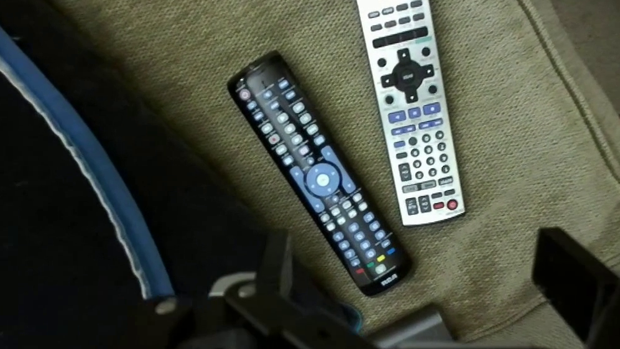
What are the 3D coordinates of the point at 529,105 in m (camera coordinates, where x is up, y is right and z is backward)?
(0.054, 0.172, -0.351)

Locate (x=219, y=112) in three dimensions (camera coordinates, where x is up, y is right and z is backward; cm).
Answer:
(4.9, -7.1, -36.5)

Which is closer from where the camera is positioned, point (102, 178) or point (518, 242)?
point (102, 178)

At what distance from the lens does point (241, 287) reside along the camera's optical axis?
11.4cm

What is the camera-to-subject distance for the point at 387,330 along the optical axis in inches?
15.06

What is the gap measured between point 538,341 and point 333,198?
0.198m

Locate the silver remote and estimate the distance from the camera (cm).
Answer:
(411, 94), 33.5 cm

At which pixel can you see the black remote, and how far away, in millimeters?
[321,177], 341 millimeters

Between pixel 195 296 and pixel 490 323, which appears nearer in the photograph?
pixel 195 296

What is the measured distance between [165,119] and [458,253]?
261mm

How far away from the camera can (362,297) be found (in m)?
0.385

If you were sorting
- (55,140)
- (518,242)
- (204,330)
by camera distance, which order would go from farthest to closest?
(518,242) > (55,140) > (204,330)

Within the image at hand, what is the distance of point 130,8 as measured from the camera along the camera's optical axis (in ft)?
1.190

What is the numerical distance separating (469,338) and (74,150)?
336 mm

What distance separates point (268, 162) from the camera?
0.367 m

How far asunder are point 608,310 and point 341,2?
303 mm

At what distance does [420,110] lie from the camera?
33.7 centimetres

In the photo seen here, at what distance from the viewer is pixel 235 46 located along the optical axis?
35.9 centimetres

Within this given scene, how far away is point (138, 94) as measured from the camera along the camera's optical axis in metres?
0.369

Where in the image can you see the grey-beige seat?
[520, 143]
